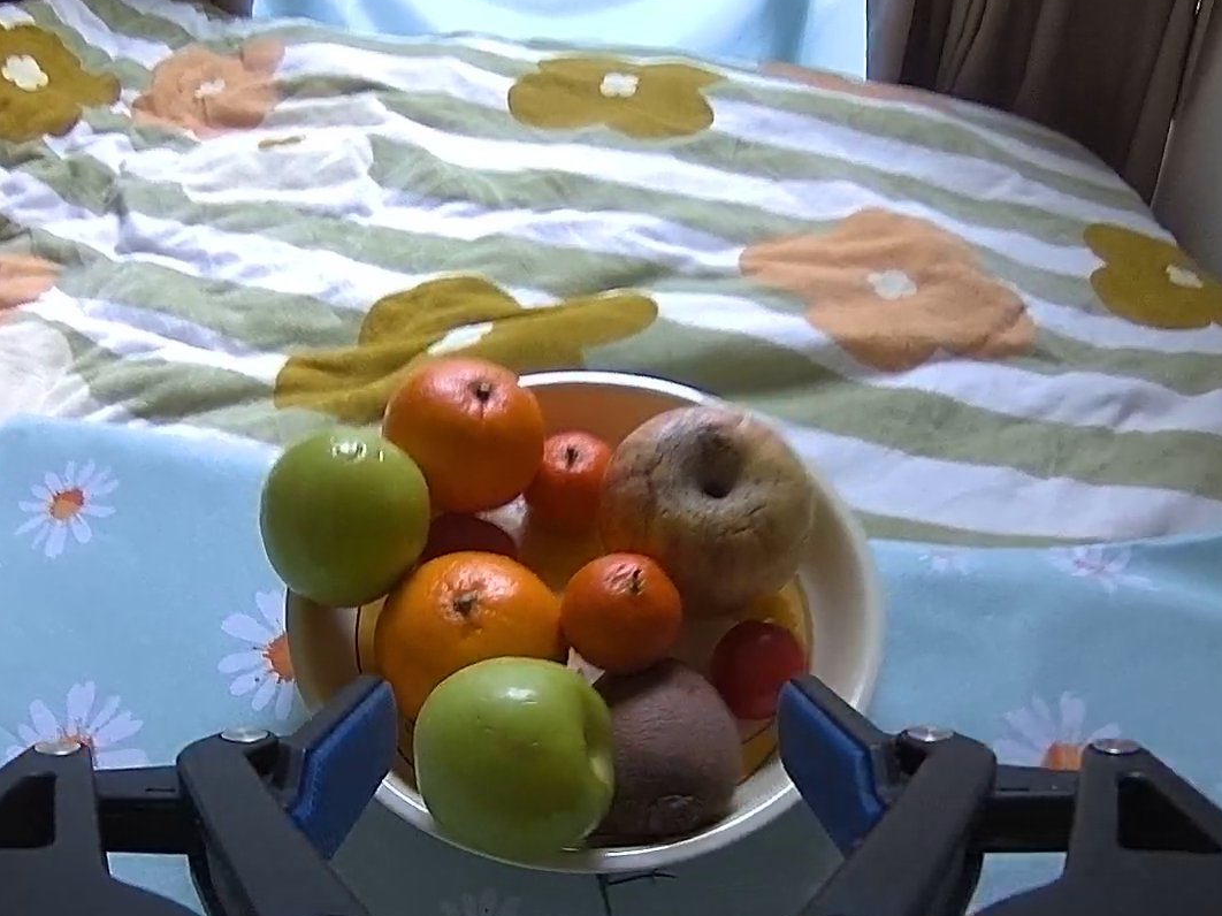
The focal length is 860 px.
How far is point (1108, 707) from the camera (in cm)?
28.4
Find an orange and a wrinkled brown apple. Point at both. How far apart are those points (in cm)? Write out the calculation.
Orange: at (463, 435), depth ≈ 28.5 cm
Wrinkled brown apple: at (709, 504), depth ≈ 27.0 cm
Offset in the image plane ≈ 8.3 cm
Depth offset = 28.5 - 27.0 = 1.5 cm
Straight-line distance = sqrt(offset in the image plane^2 + depth offset^2) = sqrt(8.3^2 + 1.5^2) = 8.4 cm
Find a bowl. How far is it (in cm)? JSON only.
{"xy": [856, 574], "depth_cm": 28.6}
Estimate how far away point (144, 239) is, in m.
0.82
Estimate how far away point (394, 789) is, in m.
0.23
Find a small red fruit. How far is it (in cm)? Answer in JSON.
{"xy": [757, 661], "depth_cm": 26.8}
